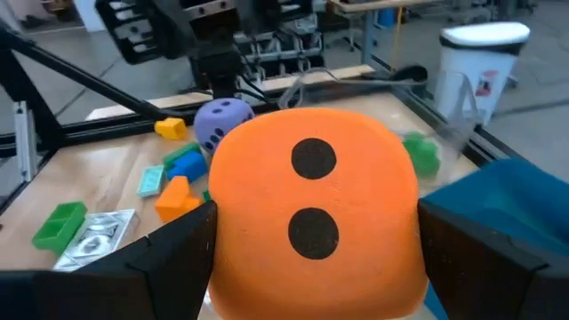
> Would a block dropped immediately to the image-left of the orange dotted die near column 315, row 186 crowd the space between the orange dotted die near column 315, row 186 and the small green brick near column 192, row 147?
Yes.
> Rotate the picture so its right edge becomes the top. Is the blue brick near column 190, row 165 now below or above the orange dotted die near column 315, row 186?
Below.
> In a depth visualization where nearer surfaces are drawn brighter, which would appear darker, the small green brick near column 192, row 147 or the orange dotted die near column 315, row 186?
The small green brick.
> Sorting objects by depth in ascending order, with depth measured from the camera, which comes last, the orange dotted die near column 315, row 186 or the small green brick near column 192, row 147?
The small green brick.
